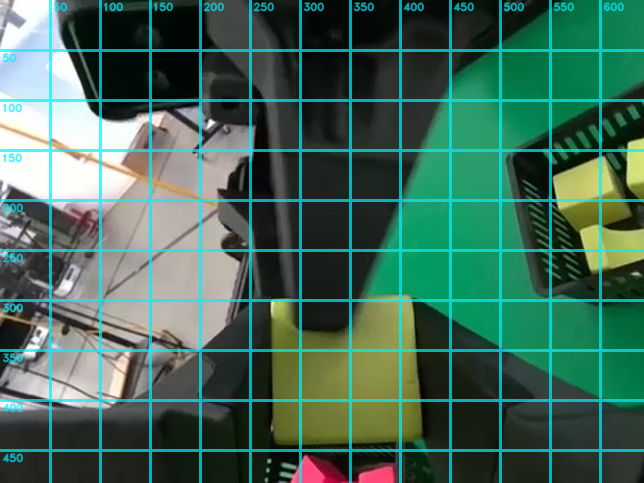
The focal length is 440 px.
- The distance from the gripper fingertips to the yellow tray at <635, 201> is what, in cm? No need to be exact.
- 25cm.
